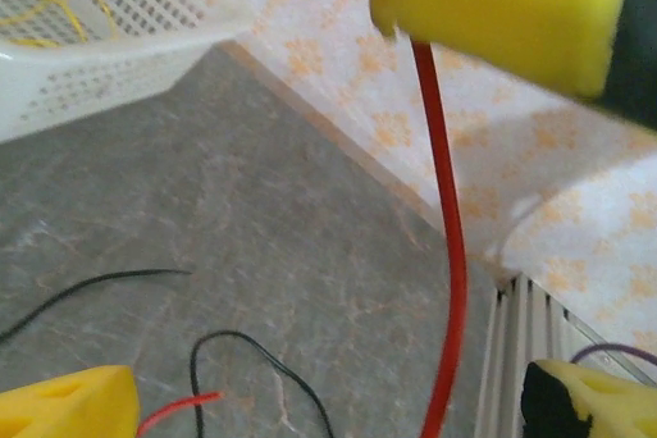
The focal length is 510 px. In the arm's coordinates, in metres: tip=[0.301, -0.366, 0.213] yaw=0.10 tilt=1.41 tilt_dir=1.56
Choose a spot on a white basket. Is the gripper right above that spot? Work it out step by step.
White basket: at (1, 91)
Going straight down, the gripper lands: below the image
Gap right in the image: about -0.130 m
Gap up in the image: about 0.193 m
Image right, in the arm's axes = (cos(yaw), sin(yaw)) = (cos(0.10), sin(0.10)) = (0.995, 0.100)
Image up, in the arm's axes = (-sin(yaw), cos(yaw)) = (-0.100, 0.995)
Move = gap right * image right + gap up * image up = -0.130 * (0.995, 0.100) + 0.193 * (-0.100, 0.995) = (-0.149, 0.179) m
Target = tip + move = (0.301, -0.366) + (-0.149, 0.179) = (0.152, -0.187) m
Distance to move = sqrt((-0.149)^2 + 0.179^2) = 0.233 m
Lined up (within 0.02 m)? 0.233 >= 0.02, so no
